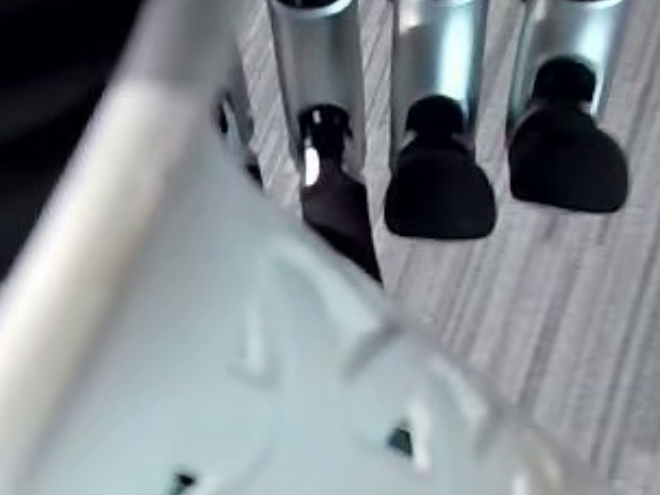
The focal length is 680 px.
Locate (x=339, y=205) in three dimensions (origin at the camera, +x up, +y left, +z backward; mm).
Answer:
(8, -2, -141)

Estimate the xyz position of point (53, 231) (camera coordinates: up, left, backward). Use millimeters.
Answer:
(1, 24, -64)

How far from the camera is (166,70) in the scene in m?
0.065

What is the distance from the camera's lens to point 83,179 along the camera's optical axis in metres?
0.064

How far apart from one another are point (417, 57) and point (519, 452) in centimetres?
8.4

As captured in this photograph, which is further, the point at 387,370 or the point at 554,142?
the point at 554,142

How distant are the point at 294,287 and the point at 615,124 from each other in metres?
0.742

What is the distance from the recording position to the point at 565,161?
124 millimetres

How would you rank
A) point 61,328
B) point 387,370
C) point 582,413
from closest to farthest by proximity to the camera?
point 61,328
point 387,370
point 582,413

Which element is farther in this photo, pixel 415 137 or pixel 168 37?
pixel 415 137

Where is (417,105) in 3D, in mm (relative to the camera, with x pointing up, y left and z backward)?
(31, -19, -148)

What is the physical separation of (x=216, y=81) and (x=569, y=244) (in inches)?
27.38

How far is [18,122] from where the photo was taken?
0.221 ft

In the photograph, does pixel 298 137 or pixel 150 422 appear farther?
pixel 298 137

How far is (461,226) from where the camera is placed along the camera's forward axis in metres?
0.144

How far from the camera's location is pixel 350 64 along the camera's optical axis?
0.143 metres

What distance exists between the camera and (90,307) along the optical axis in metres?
0.058

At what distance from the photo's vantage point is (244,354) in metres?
0.067

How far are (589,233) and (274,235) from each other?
689 mm

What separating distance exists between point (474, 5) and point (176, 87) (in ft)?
0.283

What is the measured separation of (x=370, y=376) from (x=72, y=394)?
1.26 inches

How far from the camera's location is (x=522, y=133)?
133 mm

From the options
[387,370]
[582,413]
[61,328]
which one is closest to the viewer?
[61,328]
